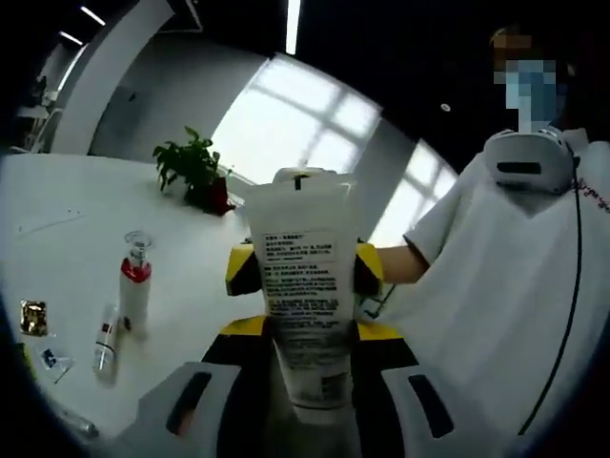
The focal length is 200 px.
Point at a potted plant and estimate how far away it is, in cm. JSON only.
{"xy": [189, 166], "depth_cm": 78.8}
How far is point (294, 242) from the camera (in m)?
0.095
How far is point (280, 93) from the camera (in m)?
2.187
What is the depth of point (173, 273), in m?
0.394
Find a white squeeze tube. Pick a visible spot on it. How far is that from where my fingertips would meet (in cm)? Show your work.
Where the fingertips would meet: at (305, 306), depth: about 12.4 cm
White squeeze tube: at (303, 229), depth: about 9.3 cm
Ahead = object depth - fingertip depth = 9.3 - 12.4 = -3.1 cm
Right of the fingertips: about 0.0 cm
Down from the fingertips: about -5.0 cm
Total distance = sqrt(ahead^2 + right^2 + down^2) = sqrt((-3.1)^2 + 0.0^2 + (-5.0)^2) = 5.9 cm
